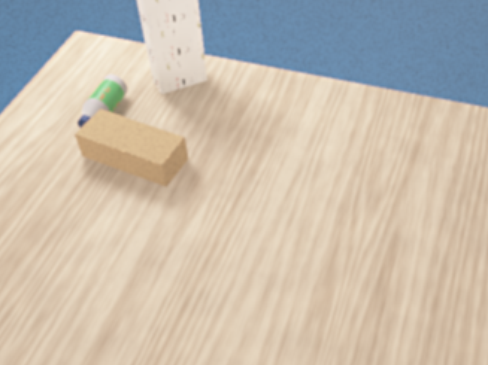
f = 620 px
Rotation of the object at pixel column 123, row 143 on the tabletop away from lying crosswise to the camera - 27 degrees
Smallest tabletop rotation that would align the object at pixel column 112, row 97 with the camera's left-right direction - 70 degrees
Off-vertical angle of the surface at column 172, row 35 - 0 degrees
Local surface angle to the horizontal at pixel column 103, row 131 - 0 degrees
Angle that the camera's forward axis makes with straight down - 43 degrees
